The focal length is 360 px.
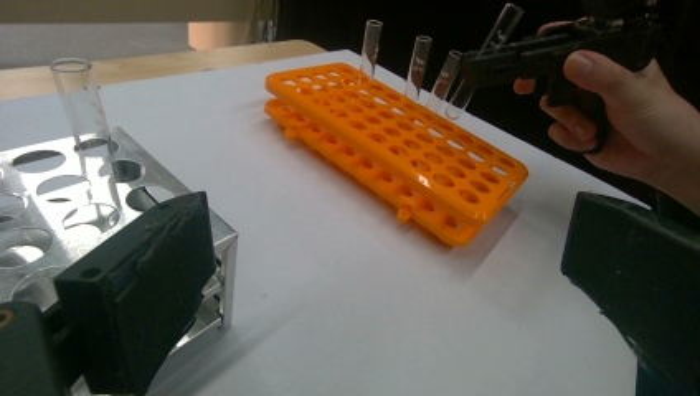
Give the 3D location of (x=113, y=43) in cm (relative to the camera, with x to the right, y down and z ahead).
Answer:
(-127.2, -83.1, 190.9)

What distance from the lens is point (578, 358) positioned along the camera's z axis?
0.789 ft

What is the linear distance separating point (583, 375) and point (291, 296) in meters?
0.197

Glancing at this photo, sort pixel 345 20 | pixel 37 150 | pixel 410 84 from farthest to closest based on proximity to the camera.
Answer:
pixel 345 20 > pixel 410 84 > pixel 37 150

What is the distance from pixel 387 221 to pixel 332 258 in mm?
67

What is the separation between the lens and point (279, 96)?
0.340 metres

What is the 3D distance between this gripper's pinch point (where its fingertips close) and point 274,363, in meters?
0.127

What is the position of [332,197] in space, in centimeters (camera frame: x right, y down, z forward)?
(-1.5, -0.1, 30.9)

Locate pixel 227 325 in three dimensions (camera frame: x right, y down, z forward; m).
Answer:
(-0.067, 0.070, 0.196)

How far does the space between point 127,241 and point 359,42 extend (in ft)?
4.608

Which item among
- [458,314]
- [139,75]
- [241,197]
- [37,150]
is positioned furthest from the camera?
[139,75]

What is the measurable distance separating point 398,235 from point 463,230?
5.1 cm

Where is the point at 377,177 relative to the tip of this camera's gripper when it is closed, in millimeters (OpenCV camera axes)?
(14, -20, 199)

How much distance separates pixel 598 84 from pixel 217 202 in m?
0.294

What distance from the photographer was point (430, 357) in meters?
0.216

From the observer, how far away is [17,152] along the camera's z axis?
0.158 meters

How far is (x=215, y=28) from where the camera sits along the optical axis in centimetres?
188.0

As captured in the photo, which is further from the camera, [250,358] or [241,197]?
[241,197]

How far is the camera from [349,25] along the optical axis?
4.394ft

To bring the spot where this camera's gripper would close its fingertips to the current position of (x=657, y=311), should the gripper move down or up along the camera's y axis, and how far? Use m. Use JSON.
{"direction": "down", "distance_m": 0.020}

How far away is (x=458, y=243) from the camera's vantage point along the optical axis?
275 mm

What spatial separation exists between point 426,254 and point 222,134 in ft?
0.713

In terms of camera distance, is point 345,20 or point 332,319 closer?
point 332,319

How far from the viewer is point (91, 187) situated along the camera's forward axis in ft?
0.510

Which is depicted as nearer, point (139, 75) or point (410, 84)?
point (410, 84)

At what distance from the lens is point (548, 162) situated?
46.6cm

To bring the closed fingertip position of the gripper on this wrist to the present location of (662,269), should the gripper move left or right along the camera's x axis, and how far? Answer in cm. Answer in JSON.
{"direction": "right", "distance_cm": 4.9}
